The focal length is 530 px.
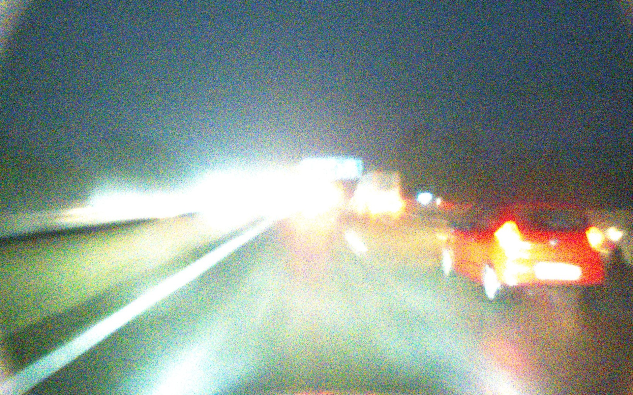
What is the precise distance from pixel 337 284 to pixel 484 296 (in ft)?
8.06

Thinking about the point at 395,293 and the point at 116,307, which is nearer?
the point at 116,307

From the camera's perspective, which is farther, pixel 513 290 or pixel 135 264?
pixel 135 264

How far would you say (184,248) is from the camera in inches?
552

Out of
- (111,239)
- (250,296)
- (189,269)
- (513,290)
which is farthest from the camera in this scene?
(189,269)

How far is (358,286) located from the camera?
9.19m

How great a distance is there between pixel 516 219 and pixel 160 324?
4.92 metres

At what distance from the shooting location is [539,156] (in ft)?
127

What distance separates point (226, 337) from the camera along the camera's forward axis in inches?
230

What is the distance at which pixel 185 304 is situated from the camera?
743cm

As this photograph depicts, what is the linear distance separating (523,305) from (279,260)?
6681mm

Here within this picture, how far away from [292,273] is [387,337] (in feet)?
16.3

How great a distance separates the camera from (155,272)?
10.6 metres

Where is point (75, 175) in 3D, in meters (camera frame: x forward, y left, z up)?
(62.98, 29.13, 2.14)

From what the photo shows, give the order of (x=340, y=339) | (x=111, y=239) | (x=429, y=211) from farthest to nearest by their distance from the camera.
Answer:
(x=429, y=211) > (x=111, y=239) > (x=340, y=339)

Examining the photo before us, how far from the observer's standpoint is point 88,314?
693 cm

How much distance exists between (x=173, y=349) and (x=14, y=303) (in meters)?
2.14

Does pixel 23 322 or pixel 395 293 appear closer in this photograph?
pixel 23 322

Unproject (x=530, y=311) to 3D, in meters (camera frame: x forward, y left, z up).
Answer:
(6.56, -2.57, -1.38)

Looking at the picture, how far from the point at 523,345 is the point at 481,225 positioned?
298cm

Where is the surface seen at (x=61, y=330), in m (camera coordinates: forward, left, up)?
(5.95, 2.91, -1.46)

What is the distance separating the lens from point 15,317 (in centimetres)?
586

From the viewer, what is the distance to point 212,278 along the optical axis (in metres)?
9.80
